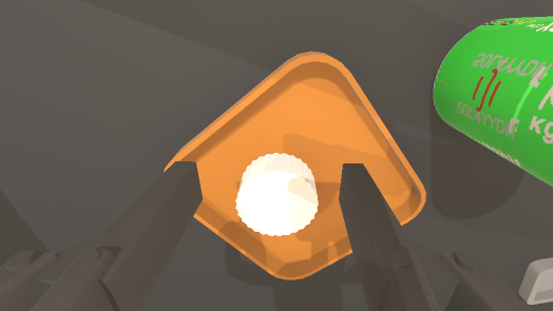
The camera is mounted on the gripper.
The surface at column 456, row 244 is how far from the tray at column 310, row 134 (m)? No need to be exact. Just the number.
0.20
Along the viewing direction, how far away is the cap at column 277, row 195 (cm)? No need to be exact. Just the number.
17
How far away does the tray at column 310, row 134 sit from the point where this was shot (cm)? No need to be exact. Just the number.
17
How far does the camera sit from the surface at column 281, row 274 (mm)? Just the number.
227
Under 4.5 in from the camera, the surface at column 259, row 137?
no
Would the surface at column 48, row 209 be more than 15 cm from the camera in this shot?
yes
